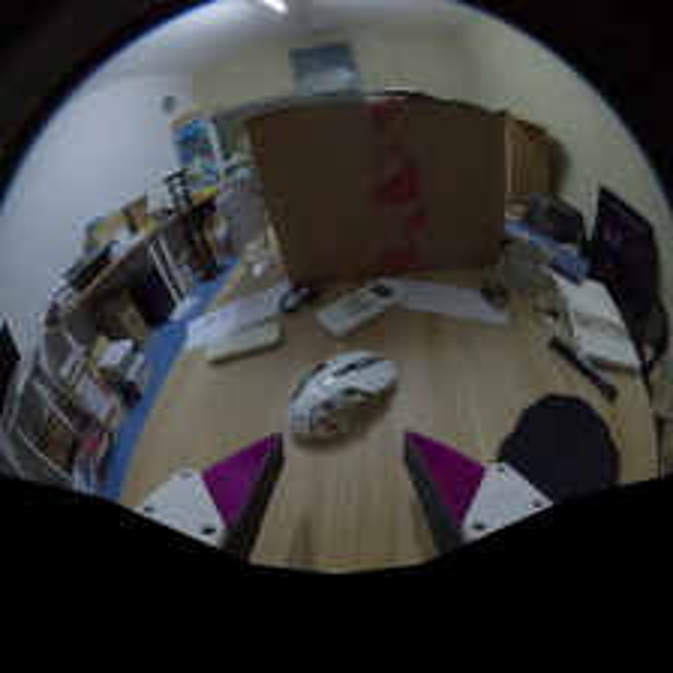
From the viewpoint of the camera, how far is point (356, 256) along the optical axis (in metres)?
0.425

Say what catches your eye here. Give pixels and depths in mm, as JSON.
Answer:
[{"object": "wooden table", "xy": [407, 377], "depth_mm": 293}, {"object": "flat white board", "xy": [247, 341], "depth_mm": 366}, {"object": "large brown cardboard box", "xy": [347, 187], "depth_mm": 339}]

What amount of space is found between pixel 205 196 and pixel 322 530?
10.368 ft

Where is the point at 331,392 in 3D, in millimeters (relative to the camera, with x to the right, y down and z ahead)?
(-5, 54, 248)

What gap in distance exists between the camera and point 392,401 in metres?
0.273

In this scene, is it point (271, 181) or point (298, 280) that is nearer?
point (271, 181)

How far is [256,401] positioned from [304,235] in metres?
0.259

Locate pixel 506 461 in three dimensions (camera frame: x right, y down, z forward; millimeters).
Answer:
(162, 120, 189)

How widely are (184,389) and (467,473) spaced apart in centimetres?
37.2

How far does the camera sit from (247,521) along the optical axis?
0.260ft

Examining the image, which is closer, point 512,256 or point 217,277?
point 512,256

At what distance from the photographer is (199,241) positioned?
2255 mm

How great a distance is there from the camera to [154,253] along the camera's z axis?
172.9 centimetres

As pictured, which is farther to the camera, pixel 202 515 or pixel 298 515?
pixel 298 515

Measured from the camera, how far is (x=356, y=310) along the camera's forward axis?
0.367 metres

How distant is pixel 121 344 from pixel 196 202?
1.835 m

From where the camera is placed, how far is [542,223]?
117.1 cm

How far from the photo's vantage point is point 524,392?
24.0cm
